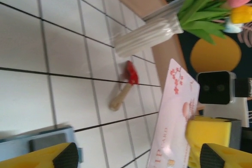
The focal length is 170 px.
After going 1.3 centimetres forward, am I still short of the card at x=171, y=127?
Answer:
Yep.
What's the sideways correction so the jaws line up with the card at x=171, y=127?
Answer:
0.9 inches to the right.
